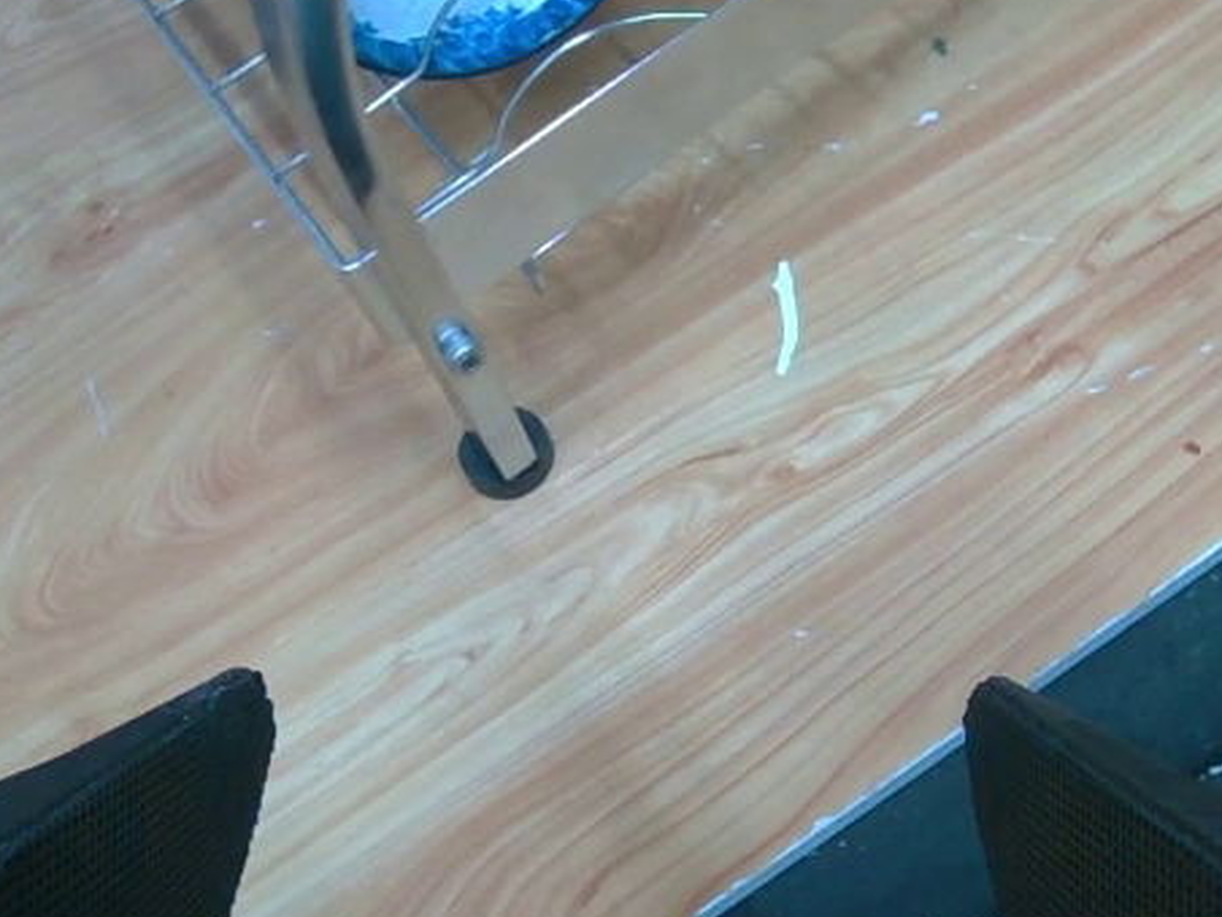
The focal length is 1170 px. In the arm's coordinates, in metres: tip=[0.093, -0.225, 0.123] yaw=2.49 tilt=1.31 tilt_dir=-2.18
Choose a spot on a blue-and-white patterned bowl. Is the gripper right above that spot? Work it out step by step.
Blue-and-white patterned bowl: pixel (533, 1)
Where the gripper would land: (701, 864)
Offset right in the picture ~ -0.036 m
Offset up in the picture ~ 0.212 m
Picture right, in the arm's axes = (cos(yaw), sin(yaw)) = (cos(2.49), sin(2.49)) = (-0.795, 0.606)
Picture up, in the arm's axes = (-sin(yaw), cos(yaw)) = (-0.606, -0.795)
Move = offset right * picture right + offset up * picture up = -0.036 * (-0.795, 0.606) + 0.212 * (-0.606, -0.795) = (-0.100, -0.190) m
New position = tip + move = (0.093, -0.225) + (-0.100, -0.190) = (-0.007, -0.415) m
Distance to move = sqrt((-0.100)**2 + (-0.190)**2) = 0.215 m
Lined up (within 0.02 m)? 0.215 >= 0.02, so no
